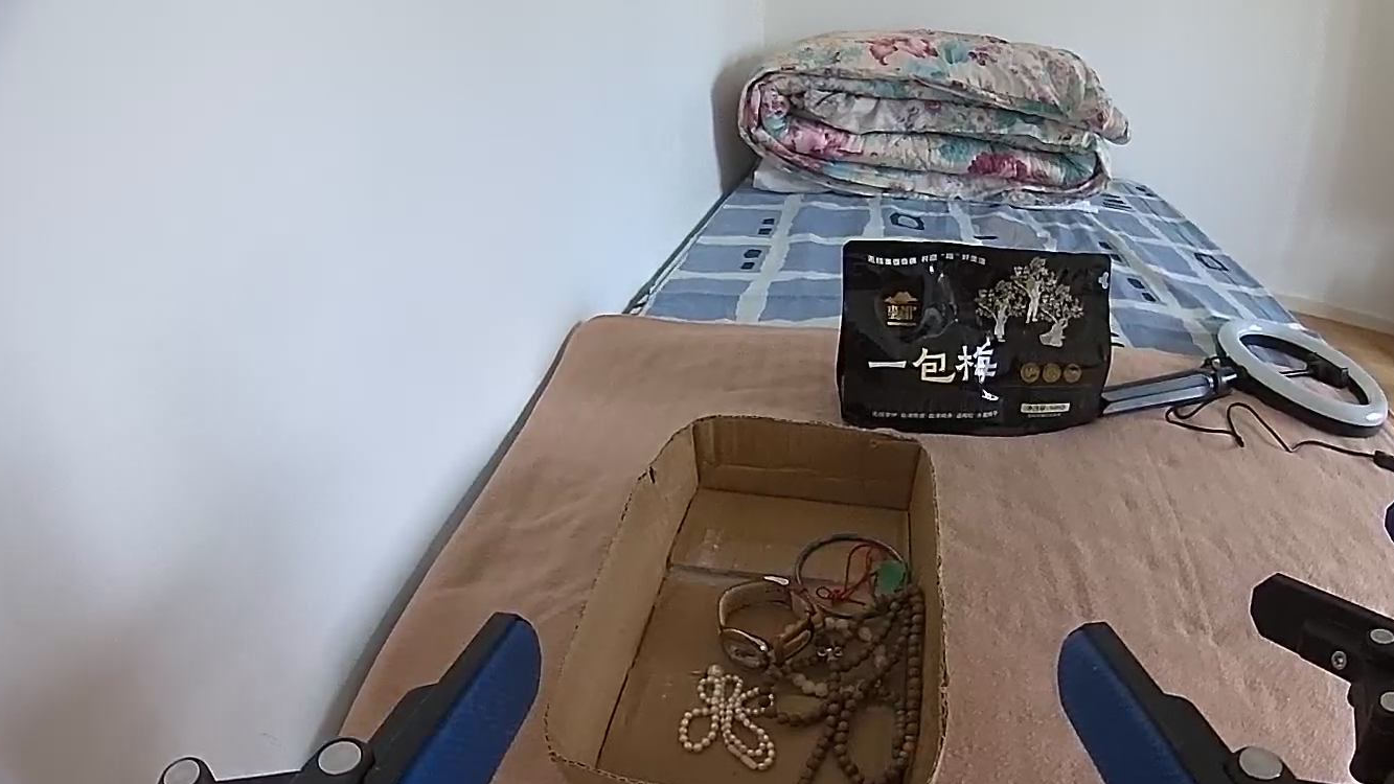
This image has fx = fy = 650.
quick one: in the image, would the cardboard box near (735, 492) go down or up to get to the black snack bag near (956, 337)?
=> up
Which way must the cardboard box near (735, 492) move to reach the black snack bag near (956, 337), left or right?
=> right
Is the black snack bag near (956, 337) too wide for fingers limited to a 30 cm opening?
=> no
